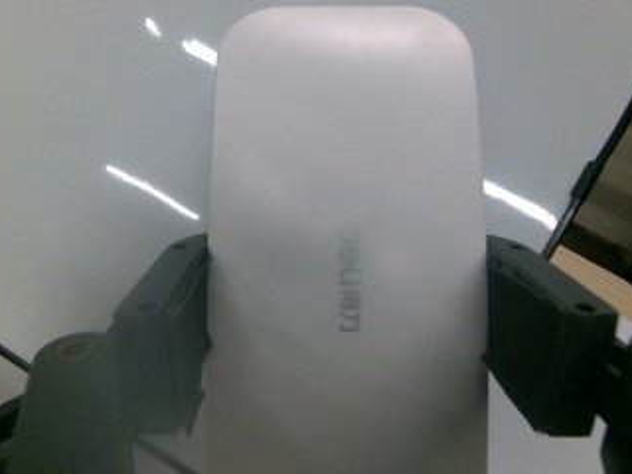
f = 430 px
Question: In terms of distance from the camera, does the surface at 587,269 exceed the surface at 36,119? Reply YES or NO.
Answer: YES

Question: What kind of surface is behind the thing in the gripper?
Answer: A glossy, pale grey-white surface

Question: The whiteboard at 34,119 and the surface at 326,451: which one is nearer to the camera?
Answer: the surface at 326,451

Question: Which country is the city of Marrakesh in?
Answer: Morocco

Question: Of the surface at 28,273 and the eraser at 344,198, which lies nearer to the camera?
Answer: the eraser at 344,198

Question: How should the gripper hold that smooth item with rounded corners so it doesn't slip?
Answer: Grip it firmly and evenly on both sides, without squeezing too hard.

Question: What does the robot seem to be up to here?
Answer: Probably wiping a board

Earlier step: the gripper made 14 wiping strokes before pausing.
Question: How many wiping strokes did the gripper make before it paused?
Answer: It made 14 wiping strokes before pausing.

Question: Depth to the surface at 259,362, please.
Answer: 8.8 centimeters

